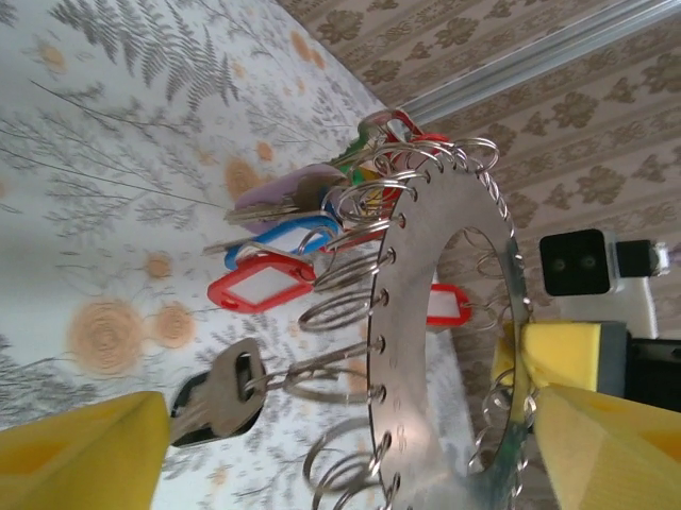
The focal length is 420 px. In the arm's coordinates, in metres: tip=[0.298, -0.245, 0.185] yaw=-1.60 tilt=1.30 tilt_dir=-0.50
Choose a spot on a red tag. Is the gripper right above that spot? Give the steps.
Red tag: pixel (448, 310)
Going straight down, the gripper lands at: (1, 461)
Offset right in the picture ≈ 0.085 m
Offset up in the picture ≈ 0.059 m
Picture right, in the arm's axes = (cos(yaw), sin(yaw)) = (cos(-1.60), sin(-1.60)) = (-0.029, -1.000)
Picture up, in the arm's axes = (-sin(yaw), cos(yaw)) = (1.000, -0.029)
Move = offset right × picture right + offset up × picture up = 0.085 × (-0.029, -1.000) + 0.059 × (1.000, -0.029) = (0.057, -0.087) m
Target = tip + move = (0.298, -0.245) + (0.057, -0.087) = (0.355, -0.332) m
Distance to move = √(0.057² + (-0.087)²) = 0.104 m
Lined up (within 0.02 m)? 0.104 ≥ 0.02, so no
